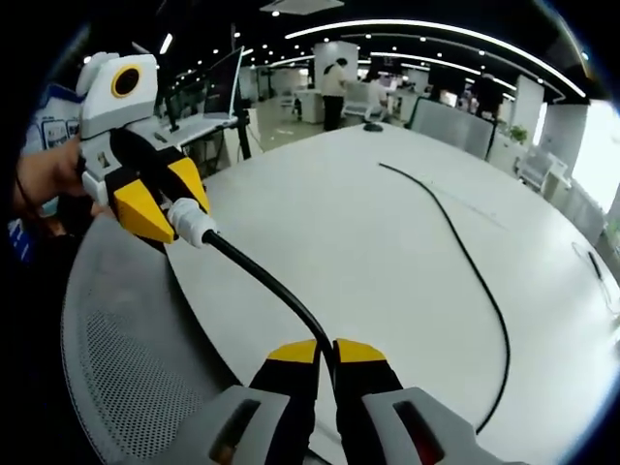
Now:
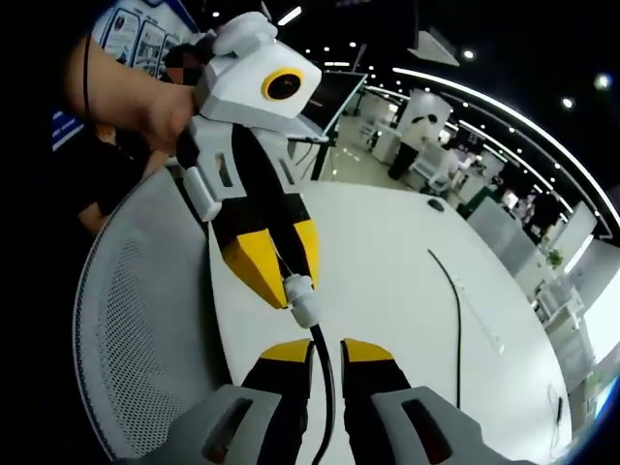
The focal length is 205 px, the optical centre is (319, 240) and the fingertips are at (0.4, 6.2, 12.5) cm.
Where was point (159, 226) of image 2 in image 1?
[113, 257]
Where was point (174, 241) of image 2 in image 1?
[134, 266]
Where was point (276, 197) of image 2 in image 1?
[149, 155]
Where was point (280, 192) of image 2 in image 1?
[153, 151]
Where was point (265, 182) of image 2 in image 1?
[140, 151]
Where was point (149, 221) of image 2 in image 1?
[103, 256]
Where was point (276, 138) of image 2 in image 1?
[148, 122]
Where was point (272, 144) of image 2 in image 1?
[145, 127]
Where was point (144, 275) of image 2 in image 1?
[113, 302]
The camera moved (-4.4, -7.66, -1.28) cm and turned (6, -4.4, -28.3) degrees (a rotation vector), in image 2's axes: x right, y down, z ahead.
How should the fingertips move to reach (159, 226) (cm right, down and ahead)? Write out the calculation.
Same point in image 1: (113, 257)
Lens distortion: too large to triangulate
Depth ≈ 22.2 cm
Right of the camera ≈ -22.4 cm
Down from the camera ≈ -2.1 cm
From the fingertips = (right, down, depth) - fingertips = (-22.4, -2.1, 22.2) - (0.4, 6.2, 12.5) = (-22.8, -8.3, 9.7) cm
Is that point where the fingertips would close? no
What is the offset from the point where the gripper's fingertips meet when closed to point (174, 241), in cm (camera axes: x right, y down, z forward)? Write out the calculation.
Same point in image 1: (134, 266)
Lens distortion: too large to triangulate
Depth ≈ 25.6 cm
Right of the camera ≈ -22.0 cm
Down from the camera ≈ 0.1 cm
From the fingertips = (right, down, depth) - fingertips = (-22.0, 0.1, 25.6) - (0.4, 6.2, 12.5) = (-22.4, -6.1, 13.1) cm
Is that point where the fingertips would close? no
